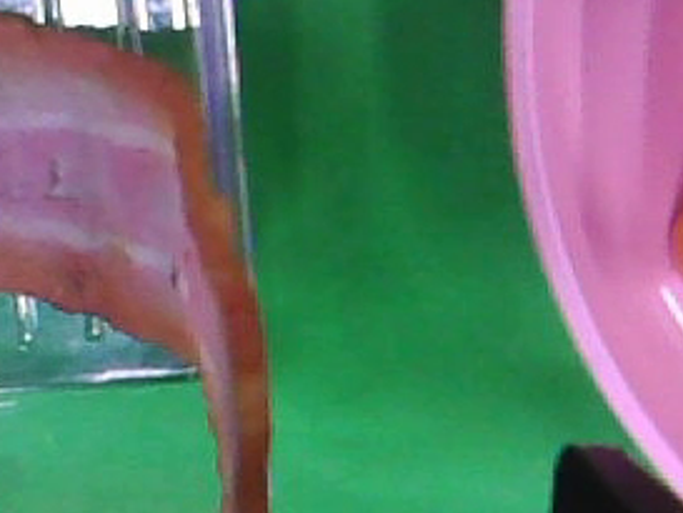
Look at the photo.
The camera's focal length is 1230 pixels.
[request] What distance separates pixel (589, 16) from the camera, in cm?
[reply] 17.1 cm
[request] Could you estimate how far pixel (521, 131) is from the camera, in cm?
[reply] 16.0 cm
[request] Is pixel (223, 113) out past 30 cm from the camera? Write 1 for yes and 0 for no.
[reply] 0
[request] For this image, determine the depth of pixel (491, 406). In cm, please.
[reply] 20.6 cm
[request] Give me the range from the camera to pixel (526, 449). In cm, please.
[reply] 20.8 cm
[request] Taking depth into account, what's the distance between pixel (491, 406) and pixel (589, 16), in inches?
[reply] 2.7 in
